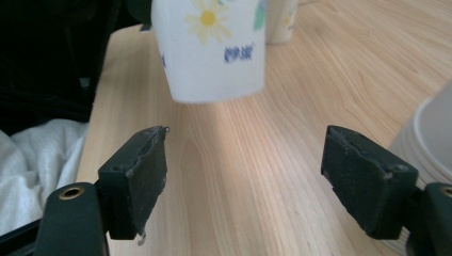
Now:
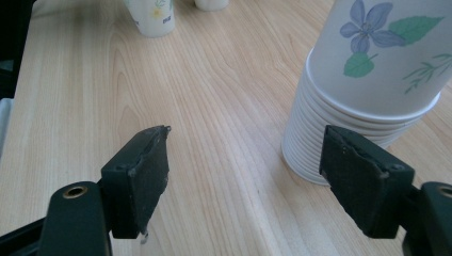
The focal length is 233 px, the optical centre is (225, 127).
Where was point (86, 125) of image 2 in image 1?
hidden
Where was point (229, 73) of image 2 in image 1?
[294, 111]
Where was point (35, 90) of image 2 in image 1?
[108, 118]
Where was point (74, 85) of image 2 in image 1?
[141, 116]
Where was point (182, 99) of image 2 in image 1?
[245, 138]
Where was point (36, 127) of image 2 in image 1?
[107, 155]
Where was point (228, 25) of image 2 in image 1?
[291, 59]
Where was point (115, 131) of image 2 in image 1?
[178, 167]
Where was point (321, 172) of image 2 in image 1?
on the gripper
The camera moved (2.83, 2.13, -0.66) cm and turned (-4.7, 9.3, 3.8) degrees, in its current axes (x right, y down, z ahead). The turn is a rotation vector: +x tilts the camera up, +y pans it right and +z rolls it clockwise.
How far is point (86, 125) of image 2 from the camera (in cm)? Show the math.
Same point in image 1: hidden, so can't triangulate
Depth ≈ 24.5 cm
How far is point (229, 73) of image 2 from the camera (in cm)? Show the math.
Same point in image 1: (294, 111)
Lens distortion: small
With the camera's turn undone = (294, 111) rotated by (4.7, -9.3, -3.8) degrees = (253, 89)
Shift in x = 253 − 229 = 24 px
Pixels from centre = 253 − 225 = 28 px
Depth = (focal length × move right − pixels from centre × move ahead) / shift = (233 × 2.83 − 28 × (-0.66)) / 24 = (659.39 − (-18.48)) / 24 = 677.87 / 24 = 28.2 cm
